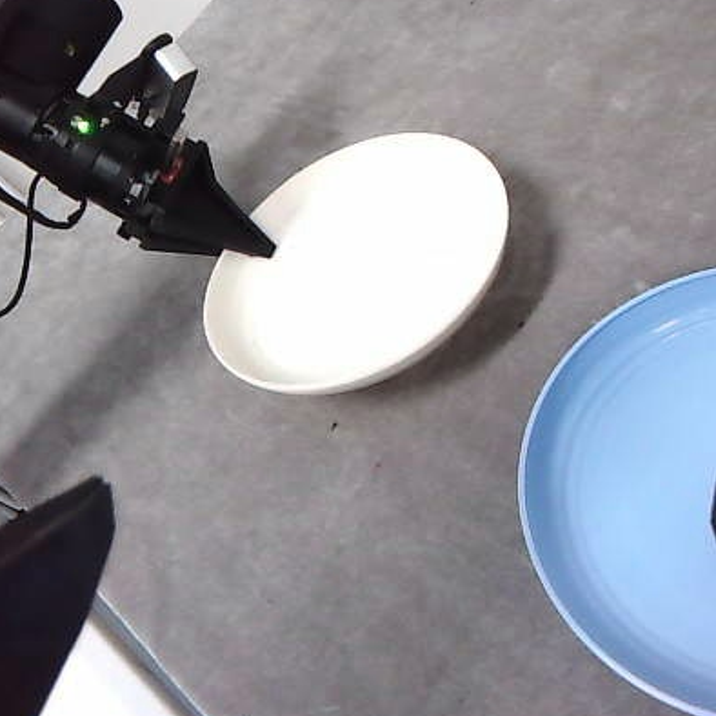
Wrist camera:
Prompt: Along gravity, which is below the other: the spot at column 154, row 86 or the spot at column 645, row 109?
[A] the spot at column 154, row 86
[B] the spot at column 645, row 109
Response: [B] the spot at column 645, row 109

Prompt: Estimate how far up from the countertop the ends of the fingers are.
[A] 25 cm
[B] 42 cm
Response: [A] 25 cm

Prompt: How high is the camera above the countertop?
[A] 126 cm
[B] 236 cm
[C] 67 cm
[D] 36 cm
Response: [D] 36 cm

